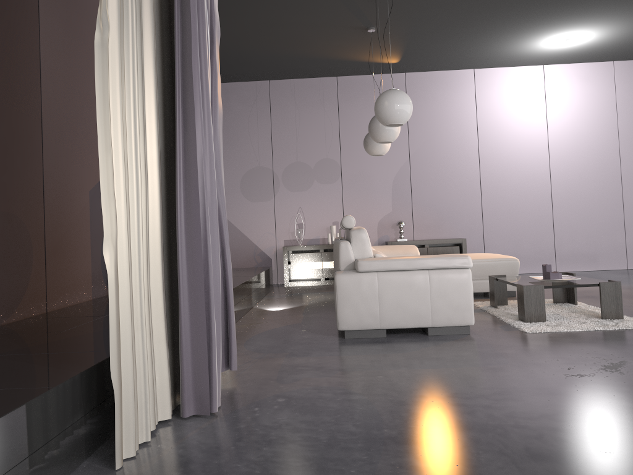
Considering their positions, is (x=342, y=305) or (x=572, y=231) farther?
(x=572, y=231)

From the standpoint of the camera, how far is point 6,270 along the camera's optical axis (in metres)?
3.13

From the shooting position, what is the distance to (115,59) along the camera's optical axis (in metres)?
1.91

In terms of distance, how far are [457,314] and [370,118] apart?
4779 millimetres

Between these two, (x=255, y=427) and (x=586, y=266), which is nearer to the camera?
(x=255, y=427)

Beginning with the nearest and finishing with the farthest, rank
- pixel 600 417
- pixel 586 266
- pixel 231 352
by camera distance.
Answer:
pixel 600 417 → pixel 231 352 → pixel 586 266

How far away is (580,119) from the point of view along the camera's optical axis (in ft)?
25.9

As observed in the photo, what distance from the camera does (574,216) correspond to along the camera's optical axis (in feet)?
25.7

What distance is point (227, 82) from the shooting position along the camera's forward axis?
8.09m

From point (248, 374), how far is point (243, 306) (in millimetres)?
2173

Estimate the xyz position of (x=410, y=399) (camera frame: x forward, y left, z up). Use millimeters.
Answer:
(2360, -404, -816)

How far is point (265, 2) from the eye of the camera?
5347 millimetres

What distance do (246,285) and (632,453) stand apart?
12.9 feet

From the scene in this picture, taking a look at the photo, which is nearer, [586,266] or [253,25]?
[253,25]

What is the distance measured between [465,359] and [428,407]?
870 millimetres

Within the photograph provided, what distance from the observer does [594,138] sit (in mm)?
7874

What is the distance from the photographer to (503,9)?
580 cm

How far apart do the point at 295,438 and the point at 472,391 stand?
35.2 inches

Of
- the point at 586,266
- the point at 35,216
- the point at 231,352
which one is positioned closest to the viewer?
the point at 231,352

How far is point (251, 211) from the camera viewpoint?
8.02 m

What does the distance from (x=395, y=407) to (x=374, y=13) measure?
4.54m

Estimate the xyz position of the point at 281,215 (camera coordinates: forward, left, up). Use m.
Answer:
(8.00, 0.51, -0.07)

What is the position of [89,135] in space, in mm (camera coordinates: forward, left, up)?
(4281, 1776, 588)
